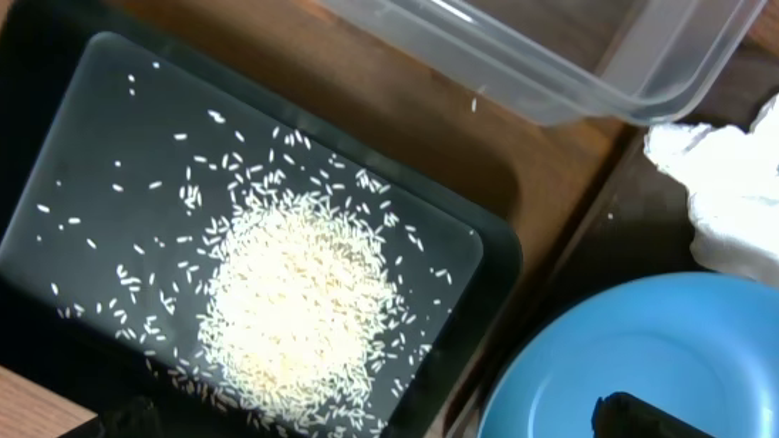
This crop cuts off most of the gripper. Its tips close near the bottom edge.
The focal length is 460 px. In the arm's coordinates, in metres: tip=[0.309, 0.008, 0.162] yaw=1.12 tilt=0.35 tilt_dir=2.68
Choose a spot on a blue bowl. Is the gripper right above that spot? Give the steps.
Blue bowl: at (701, 342)
Going straight down, the gripper lands at: (371, 284)
Gap right in the picture ≈ 0.187 m
Gap up in the picture ≈ -0.030 m
Picture right, in the arm's axes = (cos(yaw), sin(yaw)) = (cos(1.12), sin(1.12)) = (0.436, 0.900)
Picture up, in the arm's axes = (-sin(yaw), cos(yaw)) = (-0.900, 0.436)
Move = gap right × picture right + gap up × picture up = 0.187 × (0.436, 0.900) + (-0.030) × (-0.900, 0.436) = (0.109, 0.155) m
Goal = tip + move = (0.309, 0.008) + (0.109, 0.155) = (0.418, 0.163) m
Distance to move = √(0.109² + 0.155²) = 0.189 m
Lined up (within 0.02 m)? 0.189 ≥ 0.02, so no
